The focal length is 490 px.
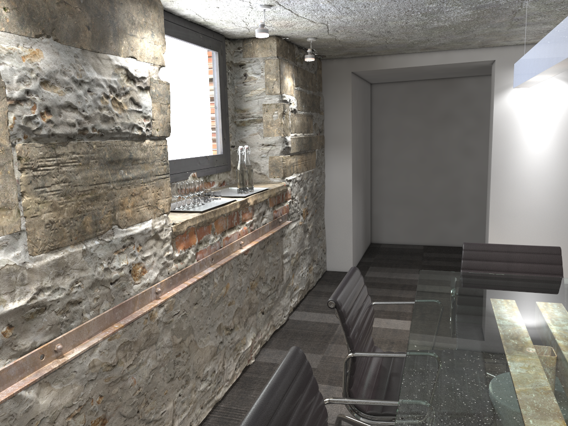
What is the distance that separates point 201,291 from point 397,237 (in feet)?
13.9

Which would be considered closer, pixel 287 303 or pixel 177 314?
pixel 177 314

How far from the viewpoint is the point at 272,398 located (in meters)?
1.17

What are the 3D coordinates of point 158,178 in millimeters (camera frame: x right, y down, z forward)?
(-530, -147, 2083)

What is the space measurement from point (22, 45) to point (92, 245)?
2.18 feet

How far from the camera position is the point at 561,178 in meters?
4.38

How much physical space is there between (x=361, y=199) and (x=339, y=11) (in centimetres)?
289

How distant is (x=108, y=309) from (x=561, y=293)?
190 centimetres

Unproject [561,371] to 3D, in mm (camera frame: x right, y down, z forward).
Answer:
(846, 482, 1498)

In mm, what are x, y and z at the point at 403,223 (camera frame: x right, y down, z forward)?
(1510, 137, 6216)

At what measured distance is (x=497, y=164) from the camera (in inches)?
178

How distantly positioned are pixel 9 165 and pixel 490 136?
4.38 m

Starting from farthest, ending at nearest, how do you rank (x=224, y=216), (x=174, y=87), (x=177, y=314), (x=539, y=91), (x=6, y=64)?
1. (x=539, y=91)
2. (x=174, y=87)
3. (x=224, y=216)
4. (x=177, y=314)
5. (x=6, y=64)

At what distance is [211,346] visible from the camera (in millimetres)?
2579

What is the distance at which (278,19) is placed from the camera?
3.07m

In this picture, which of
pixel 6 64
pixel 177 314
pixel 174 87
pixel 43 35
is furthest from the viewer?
pixel 174 87

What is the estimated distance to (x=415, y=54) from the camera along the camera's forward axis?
180 inches

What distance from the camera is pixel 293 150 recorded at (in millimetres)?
3927

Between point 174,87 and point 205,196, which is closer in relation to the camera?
point 205,196

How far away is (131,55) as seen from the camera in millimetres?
1889

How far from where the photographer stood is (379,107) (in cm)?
608

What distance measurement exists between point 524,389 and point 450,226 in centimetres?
485

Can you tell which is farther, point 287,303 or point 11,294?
point 287,303
